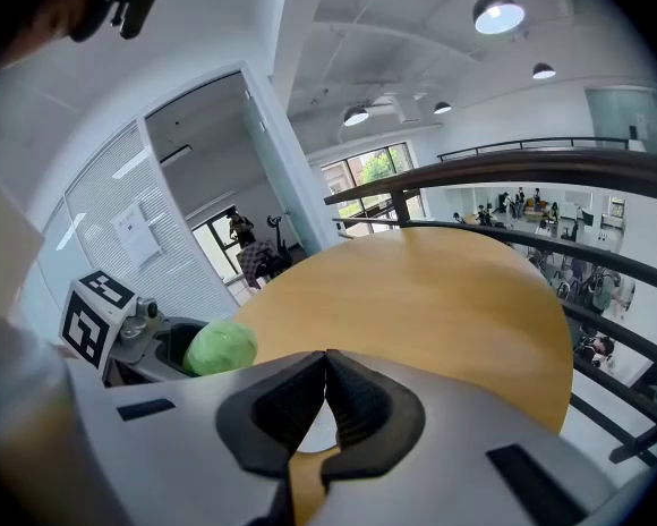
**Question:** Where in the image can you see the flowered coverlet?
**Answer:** I can't spot any flowered coverlet.

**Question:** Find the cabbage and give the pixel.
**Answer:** column 219, row 347

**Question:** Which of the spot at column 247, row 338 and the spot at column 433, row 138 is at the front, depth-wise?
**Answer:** Pretty sure it's the spot at column 247, row 338.

